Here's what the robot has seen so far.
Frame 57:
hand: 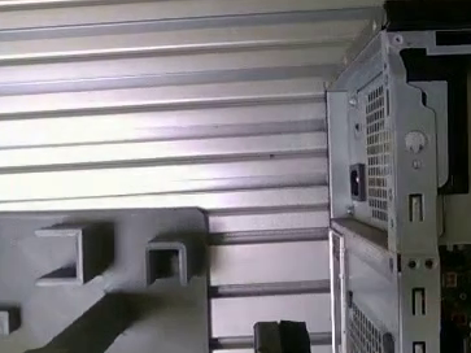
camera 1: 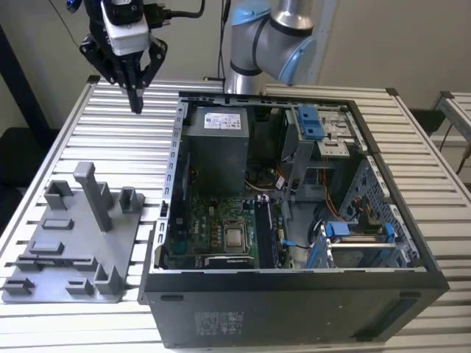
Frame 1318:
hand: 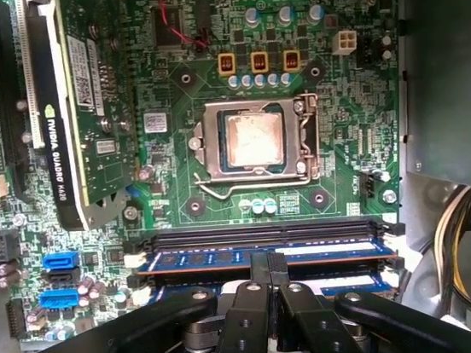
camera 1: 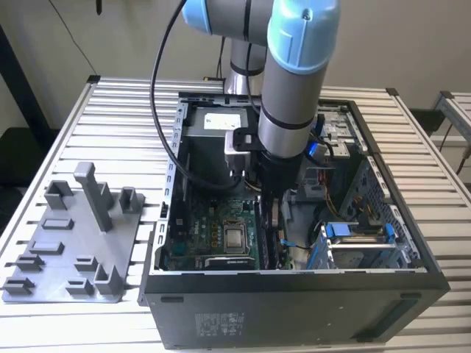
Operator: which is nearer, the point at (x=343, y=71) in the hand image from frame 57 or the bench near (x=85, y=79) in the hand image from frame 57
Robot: The point at (x=343, y=71) in the hand image from frame 57.
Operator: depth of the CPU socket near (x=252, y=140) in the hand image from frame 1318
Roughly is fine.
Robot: Approx. 0.19 metres.
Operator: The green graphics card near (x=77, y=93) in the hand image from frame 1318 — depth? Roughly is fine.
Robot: Approx. 0.13 metres.
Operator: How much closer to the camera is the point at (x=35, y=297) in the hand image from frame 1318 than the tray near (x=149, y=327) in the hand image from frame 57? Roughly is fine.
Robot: 0.16 metres.
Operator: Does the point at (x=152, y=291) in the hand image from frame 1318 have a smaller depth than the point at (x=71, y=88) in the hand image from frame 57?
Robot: Yes.
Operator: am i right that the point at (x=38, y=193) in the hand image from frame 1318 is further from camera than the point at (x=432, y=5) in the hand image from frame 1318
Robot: Yes.
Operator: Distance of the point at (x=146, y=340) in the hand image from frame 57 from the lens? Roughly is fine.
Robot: Approx. 0.37 metres.
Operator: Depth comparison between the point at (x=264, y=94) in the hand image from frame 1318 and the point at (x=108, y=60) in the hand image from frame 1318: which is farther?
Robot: The point at (x=264, y=94) in the hand image from frame 1318.
